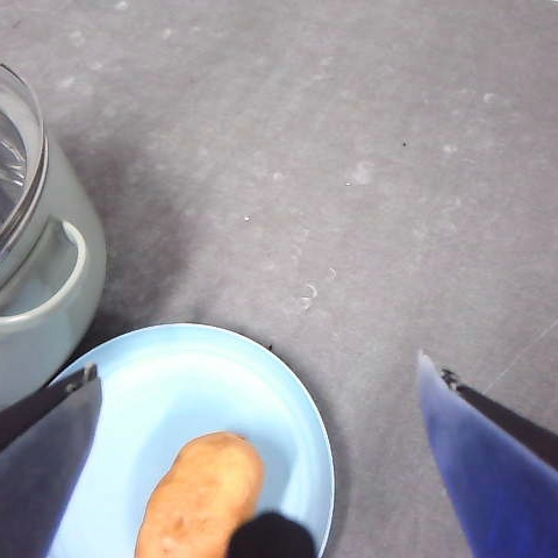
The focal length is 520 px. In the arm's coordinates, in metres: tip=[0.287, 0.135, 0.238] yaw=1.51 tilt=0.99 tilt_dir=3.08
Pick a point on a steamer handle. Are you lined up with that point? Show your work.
Steamer handle: pixel (38, 285)
Spot straight below the gripper: (256, 533)
Offset right in the picture ~ -0.125 m
Offset up in the picture ~ 0.110 m
Picture right, in the arm's axes = (cos(yaw), sin(yaw)) = (cos(1.51), sin(1.51)) = (0.061, 0.998)
Picture up, in the arm's axes = (-sin(yaw), cos(yaw)) = (-0.998, 0.061)
Move = offset right * picture right + offset up * picture up = -0.125 * (0.061, 0.998) + 0.110 * (-0.998, 0.061) = (-0.117, -0.118) m
Goal = tip + move = (0.287, 0.135) + (-0.117, -0.118) = (0.170, 0.017) m
Distance to move = sqrt((-0.117)**2 + (-0.118)**2) = 0.166 m
Lined up (within 0.02 m)? 0.166 >= 0.02, so no
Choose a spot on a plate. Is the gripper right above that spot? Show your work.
Plate: pixel (171, 384)
Spot straight below the gripper: (256, 533)
Offset right in the picture ~ -0.062 m
Offset up in the picture ~ 0.095 m
Picture right, in the arm's axes = (cos(yaw), sin(yaw)) = (cos(1.51), sin(1.51)) = (0.061, 0.998)
Picture up, in the arm's axes = (-sin(yaw), cos(yaw)) = (-0.998, 0.061)
Move = offset right * picture right + offset up * picture up = -0.062 * (0.061, 0.998) + 0.095 * (-0.998, 0.061) = (-0.099, -0.056) m
Goal = tip + move = (0.287, 0.135) + (-0.099, -0.056) = (0.188, 0.079) m
Distance to move = sqrt((-0.099)**2 + (-0.056)**2) = 0.114 m
Lined up (within 0.02 m)? 0.114 >= 0.02, so no
